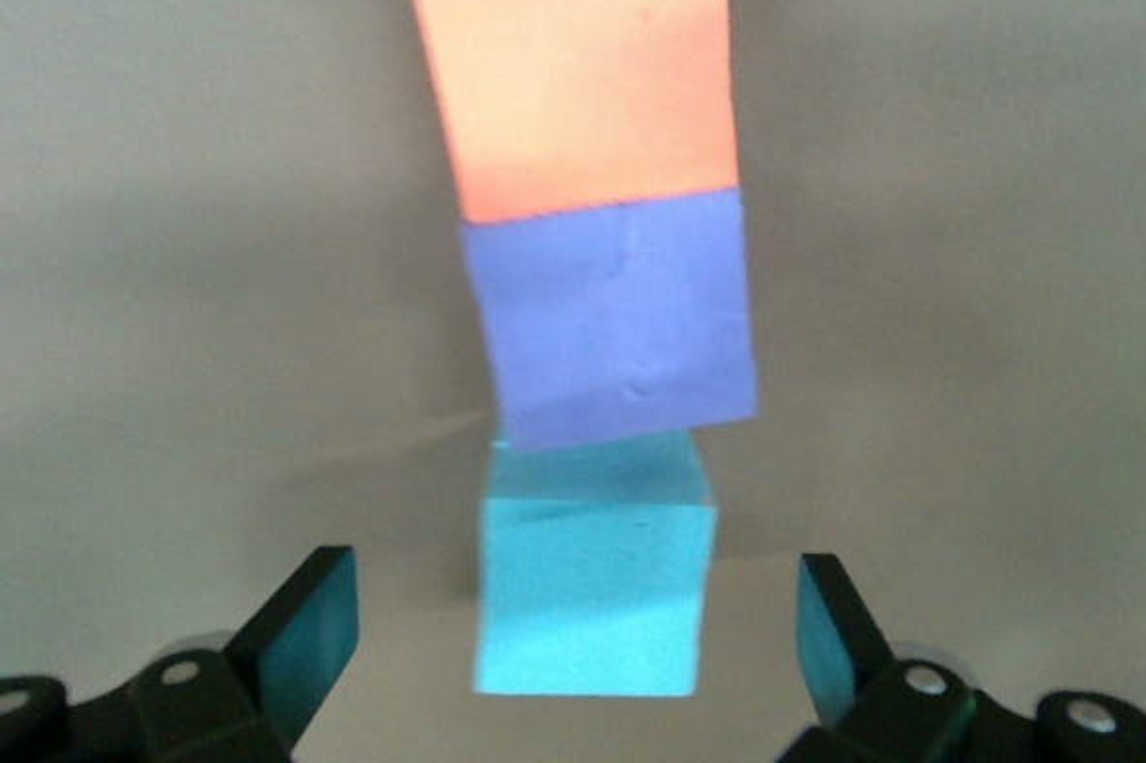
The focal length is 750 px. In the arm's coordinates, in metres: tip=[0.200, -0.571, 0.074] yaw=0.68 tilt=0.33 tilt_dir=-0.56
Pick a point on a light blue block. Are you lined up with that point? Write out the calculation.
Light blue block: at (595, 531)
Where the gripper would land: (572, 519)
Offset right in the image: about 0.005 m
Offset up in the image: about -0.004 m
Image right, in the arm's axes = (cos(yaw), sin(yaw)) = (cos(0.68), sin(0.68)) = (0.778, 0.629)
Image up, in the arm's axes = (-sin(yaw), cos(yaw)) = (-0.629, 0.778)
Move = offset right * image right + offset up * image up = 0.005 * (0.778, 0.629) + (-0.004) * (-0.629, 0.778) = (0.006, 0.000) m
New position = tip + move = (0.200, -0.571) + (0.006, 0.000) = (0.206, -0.571) m
Distance to move = sqrt(0.006^2 + 0.000^2) = 0.006 m
Lined up (within 0.02 m)? 0.006 < 0.02, so yes
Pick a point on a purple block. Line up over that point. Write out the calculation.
Purple block: at (612, 306)
Where the gripper would land: (572, 519)
Offset right in the image: about 0.011 m
Offset up in the image: about 0.055 m
Image right, in the arm's axes = (cos(yaw), sin(yaw)) = (cos(0.68), sin(0.68)) = (0.778, 0.629)
Image up, in the arm's axes = (-sin(yaw), cos(yaw)) = (-0.629, 0.778)
Move = offset right * image right + offset up * image up = 0.011 * (0.778, 0.629) + 0.055 * (-0.629, 0.778) = (-0.026, 0.050) m
New position = tip + move = (0.200, -0.571) + (-0.026, 0.050) = (0.174, -0.521) m
Distance to move = sqrt((-0.026)^2 + 0.050^2) = 0.056 m
Lined up before moving (within 0.02 m)? 0.056 >= 0.02, so no
